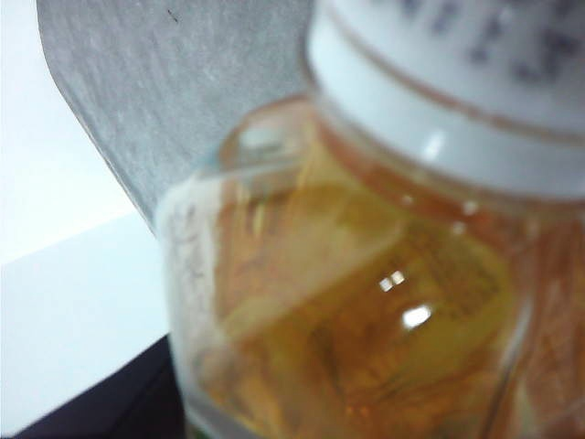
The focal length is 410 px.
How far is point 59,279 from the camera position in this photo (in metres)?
0.834

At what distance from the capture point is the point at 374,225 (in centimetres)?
18.2

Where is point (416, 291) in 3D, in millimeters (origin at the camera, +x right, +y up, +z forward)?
(45, -27, 160)

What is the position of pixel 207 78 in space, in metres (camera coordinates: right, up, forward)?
(-0.080, 0.123, 0.360)

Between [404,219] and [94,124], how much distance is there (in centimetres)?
58.4

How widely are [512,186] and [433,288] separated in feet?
0.194

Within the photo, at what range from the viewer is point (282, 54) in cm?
28.4

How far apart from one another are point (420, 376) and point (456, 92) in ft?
0.441

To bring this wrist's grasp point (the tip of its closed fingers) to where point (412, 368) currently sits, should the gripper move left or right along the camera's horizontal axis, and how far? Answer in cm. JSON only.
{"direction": "right", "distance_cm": 2.4}

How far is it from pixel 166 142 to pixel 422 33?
14.04 inches

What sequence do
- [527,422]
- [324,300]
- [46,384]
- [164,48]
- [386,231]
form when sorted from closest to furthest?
[527,422] < [324,300] < [386,231] < [164,48] < [46,384]

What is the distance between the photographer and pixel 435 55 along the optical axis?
178 millimetres

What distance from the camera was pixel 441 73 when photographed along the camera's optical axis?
0.180m

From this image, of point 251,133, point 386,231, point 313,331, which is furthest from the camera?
point 251,133

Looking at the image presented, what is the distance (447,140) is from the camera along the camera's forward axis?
19.2cm

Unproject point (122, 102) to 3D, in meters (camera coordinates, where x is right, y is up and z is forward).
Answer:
(-0.217, 0.145, 0.514)

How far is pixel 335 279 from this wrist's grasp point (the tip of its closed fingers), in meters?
0.036

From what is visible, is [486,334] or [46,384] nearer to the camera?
[486,334]

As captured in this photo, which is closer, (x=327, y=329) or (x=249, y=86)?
(x=327, y=329)

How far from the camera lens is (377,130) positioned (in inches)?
8.19

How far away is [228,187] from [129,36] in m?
0.314

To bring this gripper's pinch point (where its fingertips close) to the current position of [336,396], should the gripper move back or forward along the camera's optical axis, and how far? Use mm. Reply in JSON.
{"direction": "back", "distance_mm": 34}

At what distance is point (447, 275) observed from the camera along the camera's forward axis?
0.162 metres

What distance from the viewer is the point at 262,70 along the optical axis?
0.305 meters

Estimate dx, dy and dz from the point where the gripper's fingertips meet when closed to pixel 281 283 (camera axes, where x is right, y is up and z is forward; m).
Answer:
(-0.008, 0.007, 0.028)

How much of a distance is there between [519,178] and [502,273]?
0.042 m

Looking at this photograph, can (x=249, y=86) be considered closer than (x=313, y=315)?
No
